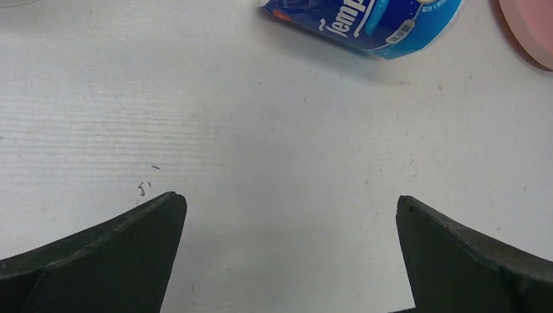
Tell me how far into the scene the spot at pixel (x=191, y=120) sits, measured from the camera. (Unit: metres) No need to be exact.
0.25

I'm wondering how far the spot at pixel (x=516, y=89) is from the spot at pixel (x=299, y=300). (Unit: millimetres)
313

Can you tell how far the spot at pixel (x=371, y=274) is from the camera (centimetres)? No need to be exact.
29

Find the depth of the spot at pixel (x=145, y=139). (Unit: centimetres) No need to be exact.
24

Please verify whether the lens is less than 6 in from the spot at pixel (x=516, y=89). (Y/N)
N

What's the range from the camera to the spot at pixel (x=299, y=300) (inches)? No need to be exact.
10

